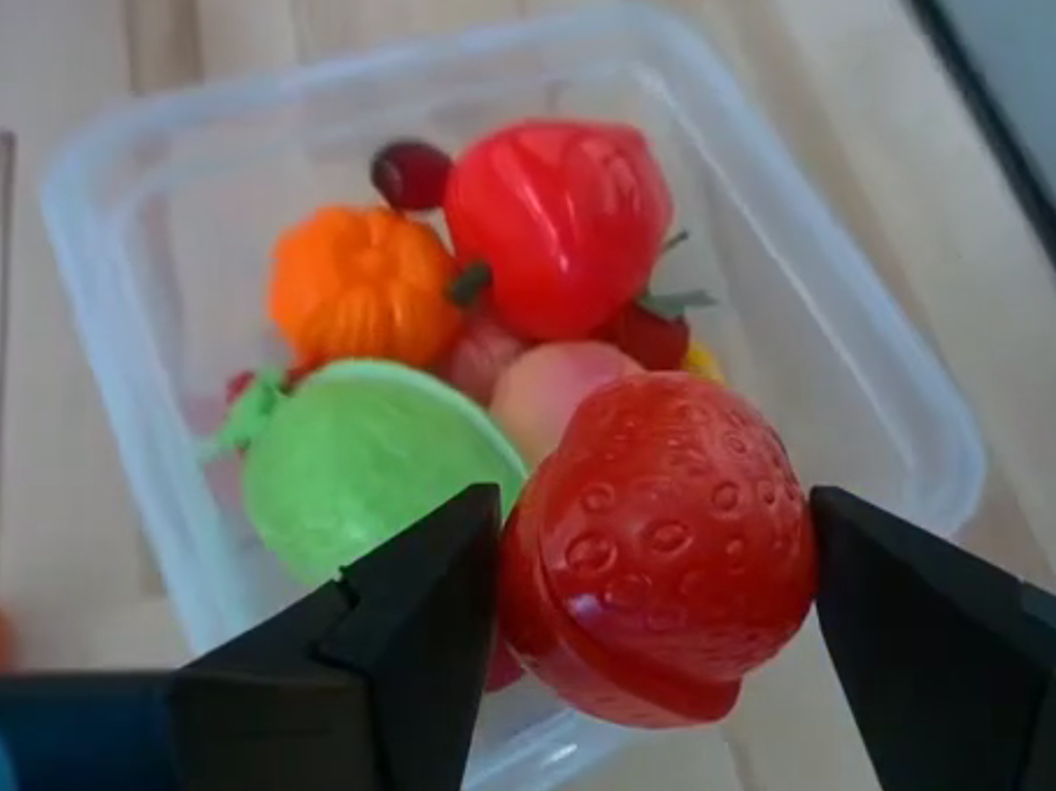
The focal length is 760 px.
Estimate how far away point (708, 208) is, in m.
0.279
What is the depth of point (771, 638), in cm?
9.1
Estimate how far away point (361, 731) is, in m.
0.058
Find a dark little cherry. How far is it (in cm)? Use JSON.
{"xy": [408, 166], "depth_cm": 20.3}
